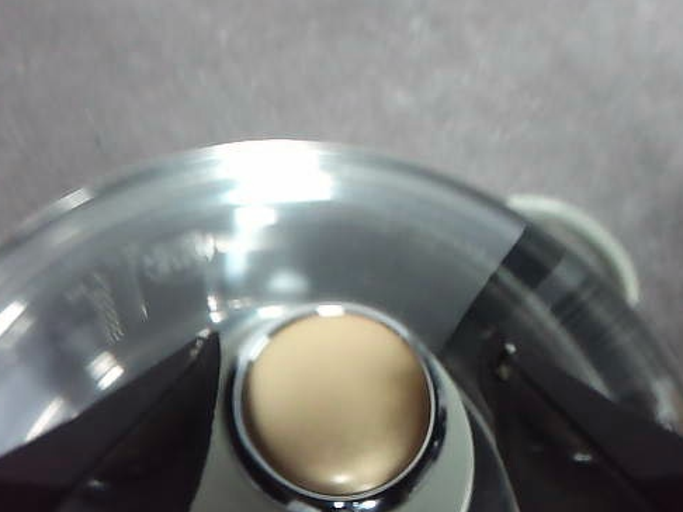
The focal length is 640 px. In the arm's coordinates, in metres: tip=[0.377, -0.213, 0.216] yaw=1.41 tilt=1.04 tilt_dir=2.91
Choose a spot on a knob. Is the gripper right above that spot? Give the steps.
Knob: pixel (337, 404)
Where the gripper would land: (350, 356)
Error right in the picture ≈ -0.003 m
Error up in the picture ≈ -0.011 m
Picture right, in the arm's axes = (cos(yaw), sin(yaw)) = (cos(1.41), sin(1.41)) = (0.160, 0.987)
Picture up, in the arm's axes = (-sin(yaw), cos(yaw)) = (-0.987, 0.160)
Move = error right × picture right + error up × picture up = -0.003 × (0.160, 0.987) + (-0.011) × (-0.987, 0.160) = (0.010, -0.005) m
Goal = tip + move = (0.377, -0.213) + (0.010, -0.005) = (0.387, -0.218) m
Distance to move = √(0.010² + (-0.005)²) = 0.011 m
Lined up (within 0.02 m)? 0.011 < 0.02, so yes
